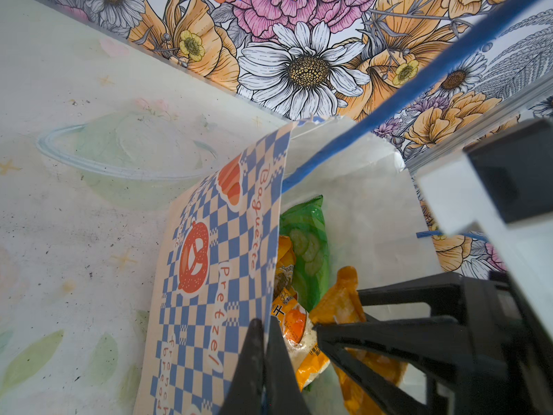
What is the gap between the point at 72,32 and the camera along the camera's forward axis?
1.367ft

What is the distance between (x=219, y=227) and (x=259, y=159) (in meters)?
0.047

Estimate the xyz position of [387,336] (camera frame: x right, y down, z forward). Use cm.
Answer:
(5.9, 6.5, 13.0)

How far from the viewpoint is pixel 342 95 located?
25.91 inches

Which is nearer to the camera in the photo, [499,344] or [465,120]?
[499,344]

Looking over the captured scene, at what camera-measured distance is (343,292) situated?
0.580 ft

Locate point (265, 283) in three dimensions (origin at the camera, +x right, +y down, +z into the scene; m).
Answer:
(-0.005, 0.028, 0.095)

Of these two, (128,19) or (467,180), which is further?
(128,19)

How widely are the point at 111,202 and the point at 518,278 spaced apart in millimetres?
418

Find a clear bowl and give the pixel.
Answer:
(128, 154)

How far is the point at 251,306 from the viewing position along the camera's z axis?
3.95 inches

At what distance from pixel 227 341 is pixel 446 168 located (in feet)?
0.406

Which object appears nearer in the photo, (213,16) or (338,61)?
(213,16)

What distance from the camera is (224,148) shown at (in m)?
0.500

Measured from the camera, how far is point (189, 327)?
0.147 meters

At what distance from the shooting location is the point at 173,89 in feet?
1.618

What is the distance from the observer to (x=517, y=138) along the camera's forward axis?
92 millimetres

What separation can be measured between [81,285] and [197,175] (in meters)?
0.233
